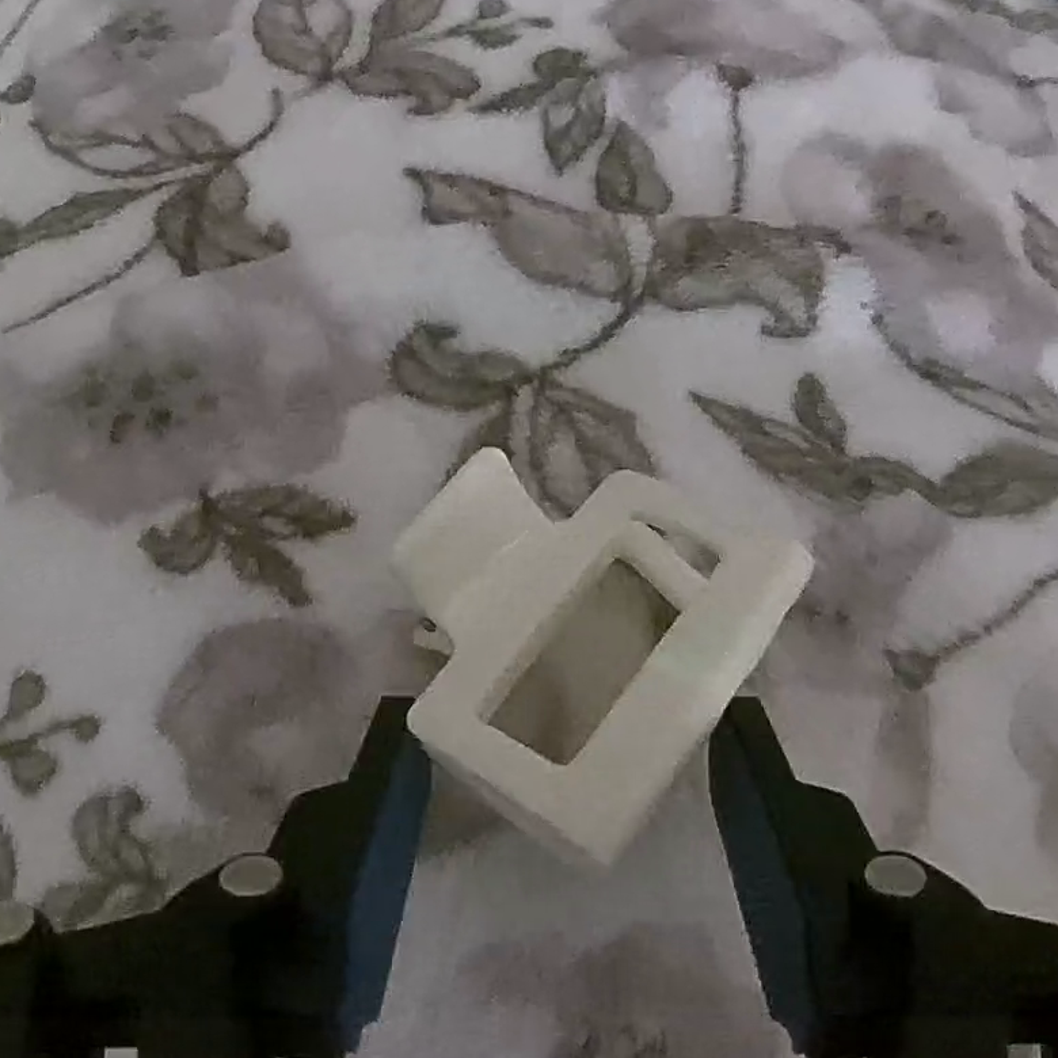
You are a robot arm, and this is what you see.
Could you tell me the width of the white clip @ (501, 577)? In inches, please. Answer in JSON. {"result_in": 2.0}
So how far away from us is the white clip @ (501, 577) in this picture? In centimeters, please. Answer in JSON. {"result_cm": 12.0}
